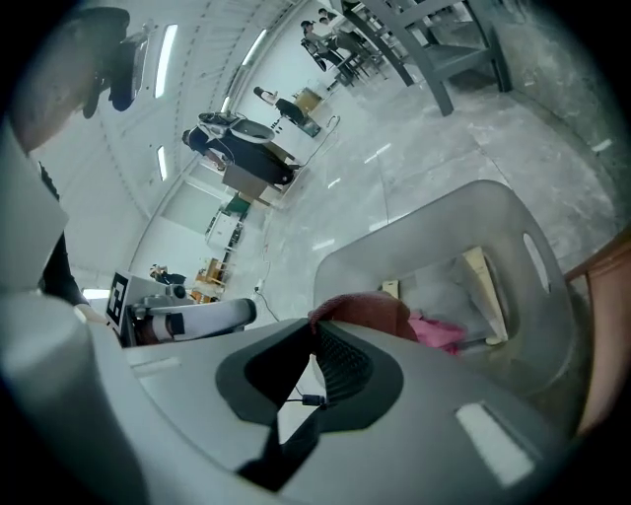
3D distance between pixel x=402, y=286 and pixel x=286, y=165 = 1822 mm
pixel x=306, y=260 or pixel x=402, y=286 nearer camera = pixel x=402, y=286
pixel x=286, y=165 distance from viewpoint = 1697 mm
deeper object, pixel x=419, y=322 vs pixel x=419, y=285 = pixel x=419, y=285
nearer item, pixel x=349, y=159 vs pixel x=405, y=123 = pixel x=405, y=123
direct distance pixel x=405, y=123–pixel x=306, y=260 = 922 mm
